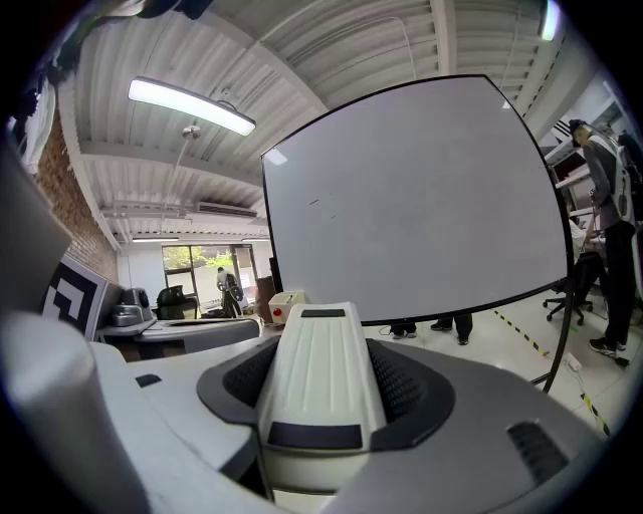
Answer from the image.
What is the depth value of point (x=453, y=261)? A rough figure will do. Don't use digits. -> thirty-seven centimetres
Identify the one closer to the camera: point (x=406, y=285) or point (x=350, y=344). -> point (x=350, y=344)
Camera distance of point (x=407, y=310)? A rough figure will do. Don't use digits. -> forty-three centimetres
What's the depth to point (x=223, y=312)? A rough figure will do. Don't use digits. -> two hundred fifty-seven centimetres
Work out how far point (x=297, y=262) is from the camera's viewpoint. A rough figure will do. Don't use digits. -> sixty-one centimetres
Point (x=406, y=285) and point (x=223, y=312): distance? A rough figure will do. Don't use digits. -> three hundred twenty-three centimetres
